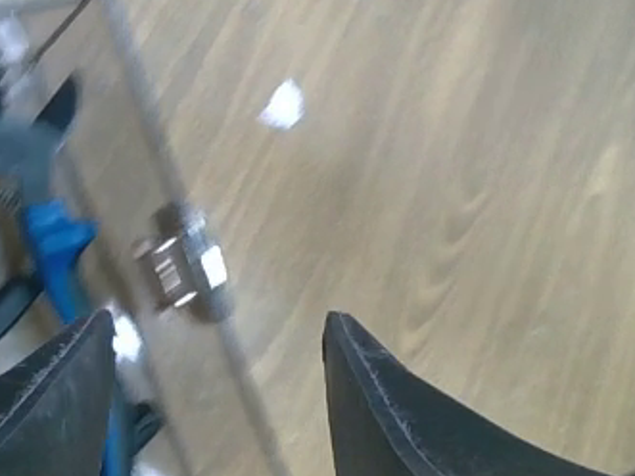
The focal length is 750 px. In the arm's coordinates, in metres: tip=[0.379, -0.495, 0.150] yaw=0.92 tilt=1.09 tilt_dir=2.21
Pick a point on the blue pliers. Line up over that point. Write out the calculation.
Blue pliers: at (2, 162)
Where the gripper would land: (72, 335)
Gap right in the image ~ -0.032 m
Gap up in the image ~ 0.046 m
Image right, in the arm's axes = (cos(yaw), sin(yaw)) = (cos(0.92), sin(0.92)) = (0.606, 0.796)
Image up, in the arm's axes = (-sin(yaw), cos(yaw)) = (-0.796, 0.606)
Move = gap right * image right + gap up * image up = -0.032 * (0.606, 0.796) + 0.046 * (-0.796, 0.606) = (-0.056, 0.002) m
Goal = tip + move = (0.379, -0.495) + (-0.056, 0.002) = (0.323, -0.493) m
Length of the move = sqrt((-0.056)**2 + 0.002**2) = 0.056 m
Lined up already (within 0.02 m)? 0.056 >= 0.02, so no
